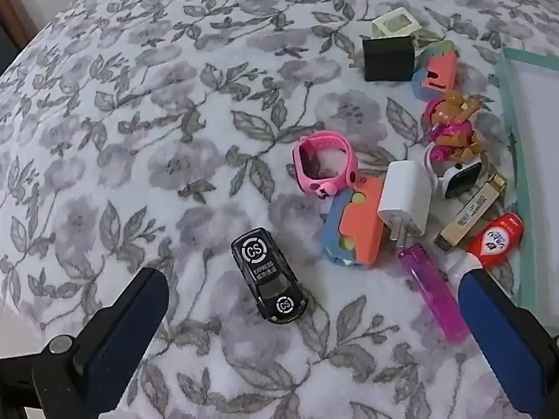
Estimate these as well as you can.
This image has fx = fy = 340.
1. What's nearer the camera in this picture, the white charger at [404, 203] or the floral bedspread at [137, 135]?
the white charger
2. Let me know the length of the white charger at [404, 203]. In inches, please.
2.7 inches
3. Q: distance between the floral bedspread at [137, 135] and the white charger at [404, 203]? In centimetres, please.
28.0 centimetres
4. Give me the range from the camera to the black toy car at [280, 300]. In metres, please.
0.225 metres
